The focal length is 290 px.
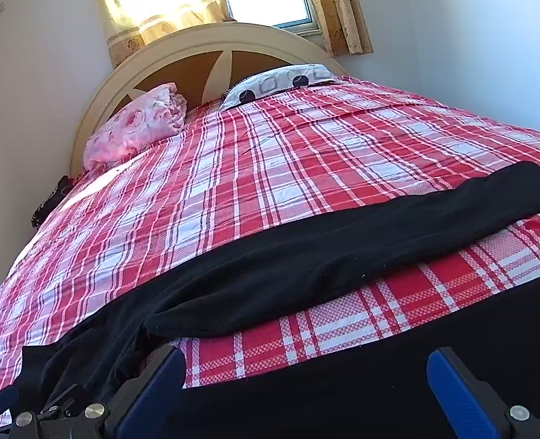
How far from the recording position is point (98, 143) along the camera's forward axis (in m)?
1.212

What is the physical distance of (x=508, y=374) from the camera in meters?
0.118

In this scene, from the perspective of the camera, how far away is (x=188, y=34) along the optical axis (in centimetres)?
141.1

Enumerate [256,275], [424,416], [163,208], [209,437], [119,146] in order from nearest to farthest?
[424,416], [209,437], [256,275], [163,208], [119,146]

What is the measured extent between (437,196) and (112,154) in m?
1.299

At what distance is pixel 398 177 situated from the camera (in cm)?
41.0

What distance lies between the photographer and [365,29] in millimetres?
1489

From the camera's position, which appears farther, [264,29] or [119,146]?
[264,29]

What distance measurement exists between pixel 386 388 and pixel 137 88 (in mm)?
1859

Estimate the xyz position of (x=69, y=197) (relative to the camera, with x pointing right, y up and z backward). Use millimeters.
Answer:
(-912, 137, -1111)

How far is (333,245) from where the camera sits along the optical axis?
0.947 feet

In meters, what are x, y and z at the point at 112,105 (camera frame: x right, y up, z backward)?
(-0.975, 0.724, -1.528)

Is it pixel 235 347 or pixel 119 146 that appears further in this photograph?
pixel 119 146

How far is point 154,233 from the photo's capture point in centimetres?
48.7

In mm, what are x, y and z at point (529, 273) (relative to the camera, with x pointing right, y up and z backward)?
(215, -36, -171)

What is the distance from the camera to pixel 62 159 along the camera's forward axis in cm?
160.5

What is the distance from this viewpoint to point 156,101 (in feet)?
3.992

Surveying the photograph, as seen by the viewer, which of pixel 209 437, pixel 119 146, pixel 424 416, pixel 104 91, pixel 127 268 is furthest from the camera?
pixel 104 91

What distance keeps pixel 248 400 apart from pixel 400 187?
0.335 m

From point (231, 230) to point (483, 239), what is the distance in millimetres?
313

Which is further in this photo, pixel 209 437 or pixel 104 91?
pixel 104 91

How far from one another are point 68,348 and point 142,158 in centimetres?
90.4

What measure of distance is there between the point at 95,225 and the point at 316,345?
0.647 m
